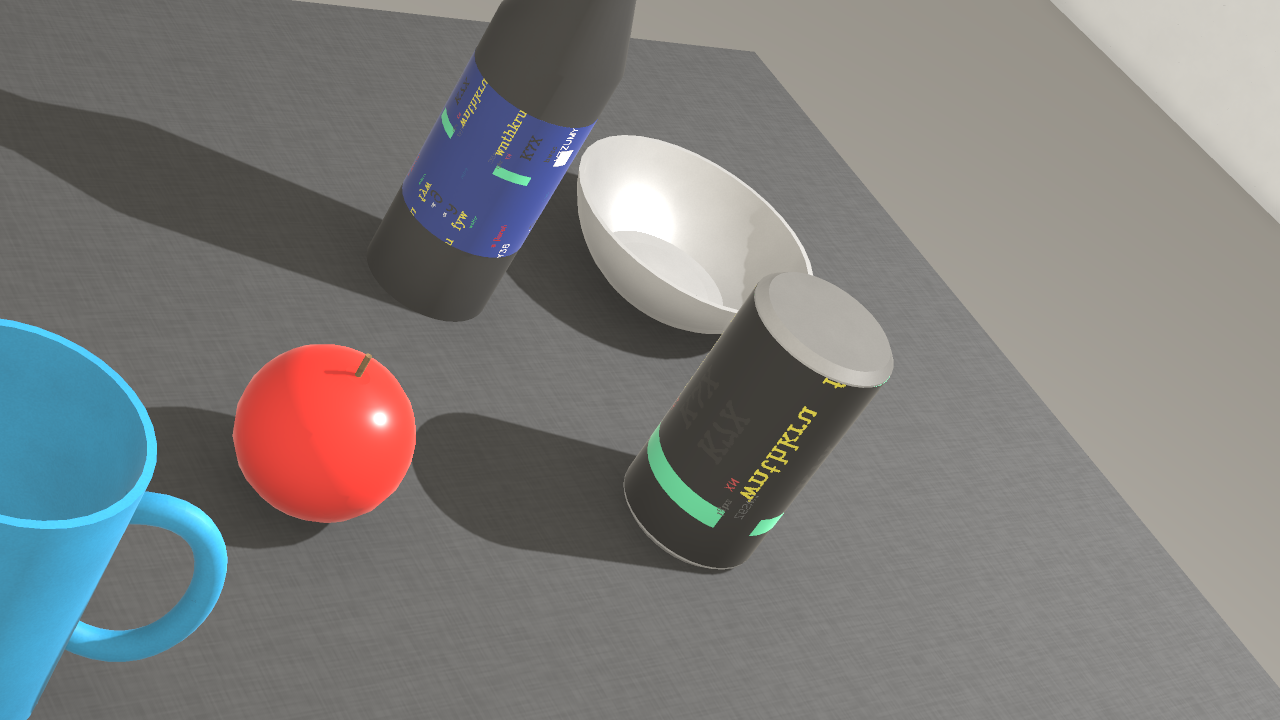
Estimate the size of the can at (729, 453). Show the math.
True size ~ 13.3 cm
Opposite edges: (660, 547), (849, 295)
Size in the image = sqrt((849 - 660)**2 + (547 - 295)**2) = 315 px
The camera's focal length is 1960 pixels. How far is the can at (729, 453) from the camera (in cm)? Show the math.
Depth = focal length * true size / size in the image = 1960 * 13.3 / 315 = 82.8 cm
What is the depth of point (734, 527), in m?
0.825
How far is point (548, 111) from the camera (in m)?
0.816
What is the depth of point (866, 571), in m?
0.903
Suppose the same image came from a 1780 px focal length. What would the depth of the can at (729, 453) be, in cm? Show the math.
Depth = focal length * true size / size in the image = 1780 * 13.3 / 315 = 75.2 cm
